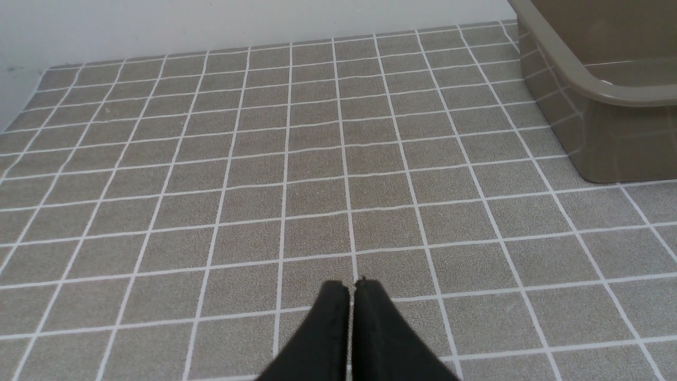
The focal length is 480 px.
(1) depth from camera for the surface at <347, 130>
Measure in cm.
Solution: 40.2 centimetres
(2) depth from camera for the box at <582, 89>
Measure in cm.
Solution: 27.0 centimetres
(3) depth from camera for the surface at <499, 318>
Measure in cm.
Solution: 26.1 centimetres
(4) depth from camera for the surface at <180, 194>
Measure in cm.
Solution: 35.2 centimetres
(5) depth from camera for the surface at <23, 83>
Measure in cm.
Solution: 49.7 centimetres
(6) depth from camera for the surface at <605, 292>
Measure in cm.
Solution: 26.9 centimetres
